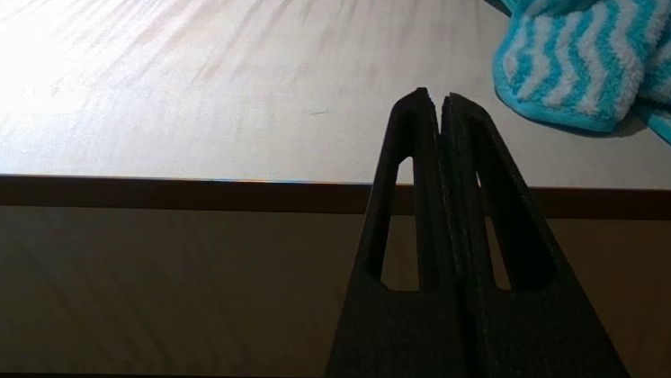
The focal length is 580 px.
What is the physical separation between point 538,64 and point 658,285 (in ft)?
0.444

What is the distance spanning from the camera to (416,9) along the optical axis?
0.396 m

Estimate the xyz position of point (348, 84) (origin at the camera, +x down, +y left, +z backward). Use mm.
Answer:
(-60, -7, -328)

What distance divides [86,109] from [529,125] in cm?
23.3

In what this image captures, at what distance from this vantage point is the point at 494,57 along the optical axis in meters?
0.326

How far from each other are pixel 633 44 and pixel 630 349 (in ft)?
0.606

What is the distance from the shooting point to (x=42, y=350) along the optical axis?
0.370m

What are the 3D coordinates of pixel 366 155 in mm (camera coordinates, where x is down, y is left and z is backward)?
(-17, -15, -281)

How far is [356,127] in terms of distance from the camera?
11.72 inches

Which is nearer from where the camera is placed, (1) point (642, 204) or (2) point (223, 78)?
(1) point (642, 204)

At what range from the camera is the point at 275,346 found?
356 mm

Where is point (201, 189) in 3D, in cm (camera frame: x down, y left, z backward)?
(0.0, 6.1, -27.6)

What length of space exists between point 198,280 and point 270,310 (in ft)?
0.140

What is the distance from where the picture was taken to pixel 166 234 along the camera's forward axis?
0.970ft

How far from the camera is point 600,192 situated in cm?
26.0

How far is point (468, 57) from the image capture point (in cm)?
34.7

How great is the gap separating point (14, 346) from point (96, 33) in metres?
0.194

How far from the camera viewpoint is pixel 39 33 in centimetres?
37.7

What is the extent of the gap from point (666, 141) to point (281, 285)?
215 millimetres

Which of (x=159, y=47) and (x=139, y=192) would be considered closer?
(x=139, y=192)
